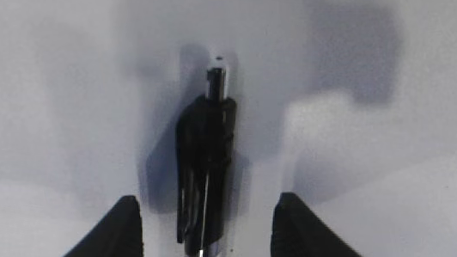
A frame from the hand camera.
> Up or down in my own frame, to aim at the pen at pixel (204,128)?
up
